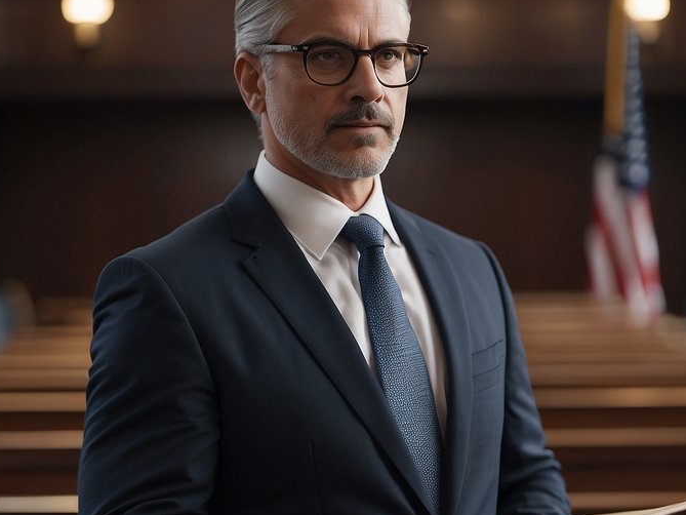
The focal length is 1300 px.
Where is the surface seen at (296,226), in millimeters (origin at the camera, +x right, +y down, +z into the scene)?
(-53, -36, 1502)

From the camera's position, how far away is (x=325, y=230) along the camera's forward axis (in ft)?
4.89

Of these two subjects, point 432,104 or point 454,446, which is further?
point 432,104

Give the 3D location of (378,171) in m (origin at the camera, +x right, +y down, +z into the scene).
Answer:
(0.04, -0.10, 1.46)

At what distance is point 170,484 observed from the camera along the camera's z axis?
131 centimetres

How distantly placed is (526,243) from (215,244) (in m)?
10.9

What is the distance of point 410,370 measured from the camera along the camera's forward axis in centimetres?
145

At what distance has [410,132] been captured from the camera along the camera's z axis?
39.2 ft

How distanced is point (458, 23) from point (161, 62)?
2507mm

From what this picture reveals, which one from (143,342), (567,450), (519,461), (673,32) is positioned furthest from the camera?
(673,32)

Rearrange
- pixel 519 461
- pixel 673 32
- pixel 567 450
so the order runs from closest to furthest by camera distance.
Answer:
pixel 519 461
pixel 567 450
pixel 673 32

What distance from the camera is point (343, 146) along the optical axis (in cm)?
143

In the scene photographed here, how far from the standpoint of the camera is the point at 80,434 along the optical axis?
3.98m

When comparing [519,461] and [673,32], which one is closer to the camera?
[519,461]

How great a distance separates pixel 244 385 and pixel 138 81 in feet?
32.0

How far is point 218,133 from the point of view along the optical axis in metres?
12.0

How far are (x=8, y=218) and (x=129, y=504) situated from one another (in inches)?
444

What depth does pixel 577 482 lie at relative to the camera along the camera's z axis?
3578mm

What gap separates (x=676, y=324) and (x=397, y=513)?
8185 millimetres

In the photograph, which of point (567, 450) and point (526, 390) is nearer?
point (526, 390)

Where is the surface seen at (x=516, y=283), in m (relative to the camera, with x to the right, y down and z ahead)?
(1.65, 0.25, 12.31)

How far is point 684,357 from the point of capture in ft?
17.8

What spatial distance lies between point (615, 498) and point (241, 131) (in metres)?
9.25
